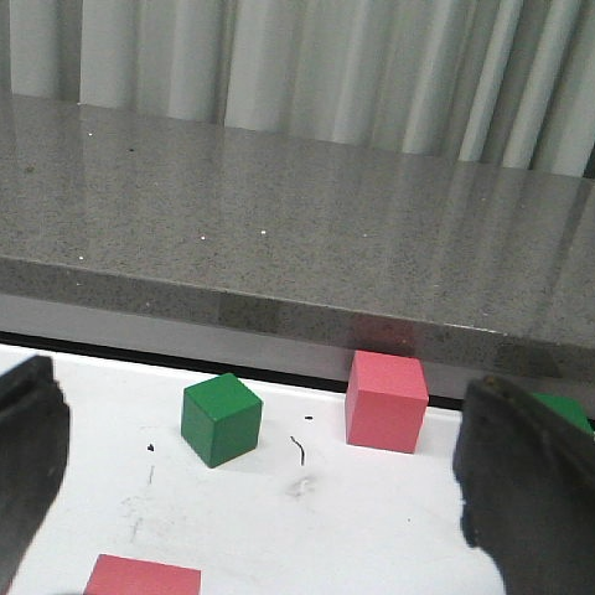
Q1. Would a ruler show the pink cube at (387, 402) as wider than 0.03 meters?
A: No
B: Yes
A1. B

Q2. Find the depth of the pink cube at (387, 402).
A: 0.510 meters
B: 0.866 meters
C: 0.301 meters
D: 1.469 meters
A2. A

